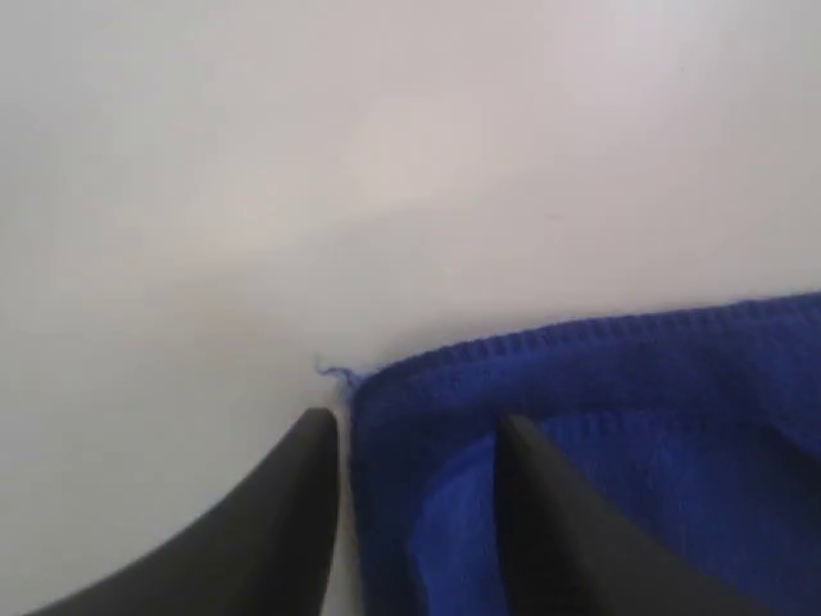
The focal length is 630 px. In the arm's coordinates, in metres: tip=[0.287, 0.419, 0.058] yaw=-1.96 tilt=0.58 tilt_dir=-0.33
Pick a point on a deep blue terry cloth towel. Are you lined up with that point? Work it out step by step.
Deep blue terry cloth towel: at (685, 411)
Going straight down, the gripper lands at: (408, 443)
Error right in the image ≈ 0.071 m
Error up in the image ≈ 0.010 m
Image right, in the arm's axes = (cos(yaw), sin(yaw)) = (cos(-1.96), sin(-1.96)) = (-0.379, -0.925)
Image up, in the arm's axes = (-sin(yaw), cos(yaw)) = (0.925, -0.379)
Move = error right × image right + error up × image up = 0.071 × (-0.379, -0.925) + 0.010 × (0.925, -0.379) = (-0.018, -0.069) m
Goal = tip + move = (0.287, 0.419) + (-0.018, -0.069) = (0.269, 0.350) m
Distance to move = √((-0.018)² + (-0.069)²) = 0.071 m
Lined up (within 0.02 m)? 0.071 ≥ 0.02, so no
